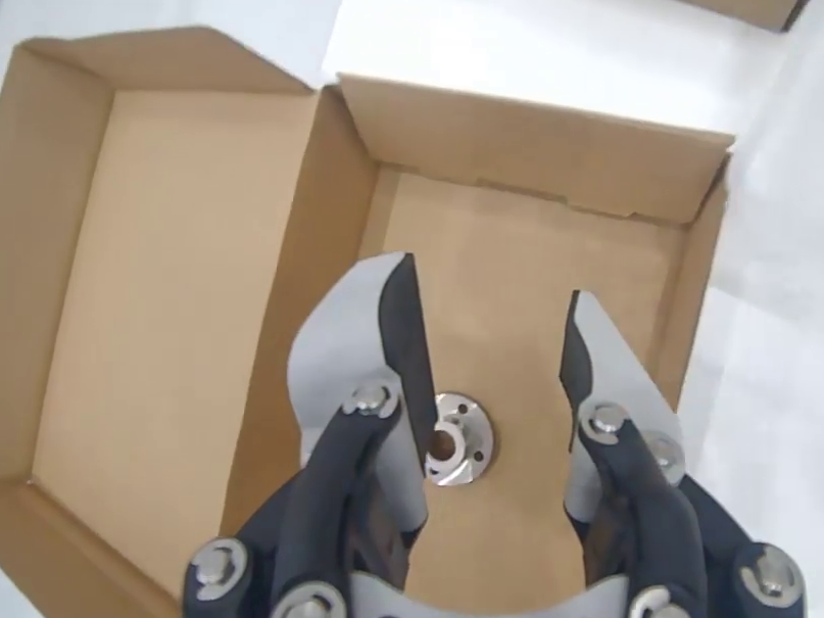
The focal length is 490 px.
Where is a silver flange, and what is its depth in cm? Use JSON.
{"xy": [459, 450], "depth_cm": 29.2}
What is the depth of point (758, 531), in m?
0.265
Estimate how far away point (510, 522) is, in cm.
29.0
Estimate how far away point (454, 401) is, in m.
0.297
